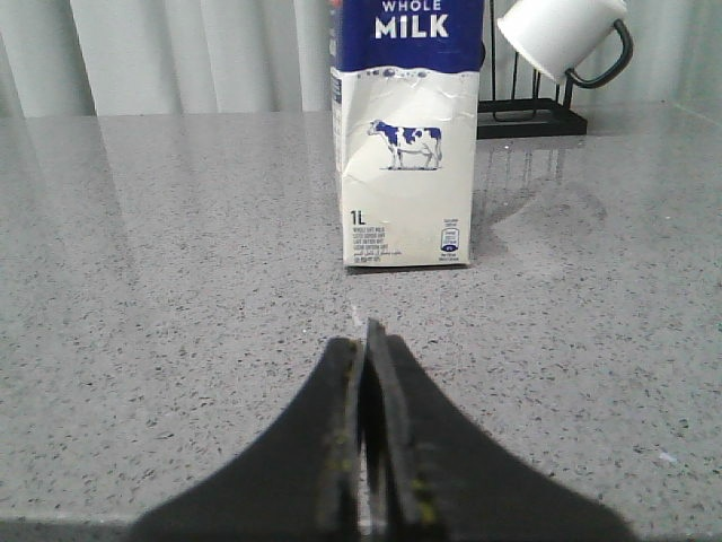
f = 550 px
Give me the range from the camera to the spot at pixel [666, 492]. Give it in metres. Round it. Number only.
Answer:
0.18
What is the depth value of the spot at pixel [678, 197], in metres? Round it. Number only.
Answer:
0.41
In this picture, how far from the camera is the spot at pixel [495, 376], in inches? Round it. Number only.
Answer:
9
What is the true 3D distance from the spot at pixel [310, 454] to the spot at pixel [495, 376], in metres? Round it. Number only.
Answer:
0.18
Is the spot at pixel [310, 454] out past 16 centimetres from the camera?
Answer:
No
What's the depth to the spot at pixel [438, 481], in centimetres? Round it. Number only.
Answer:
6
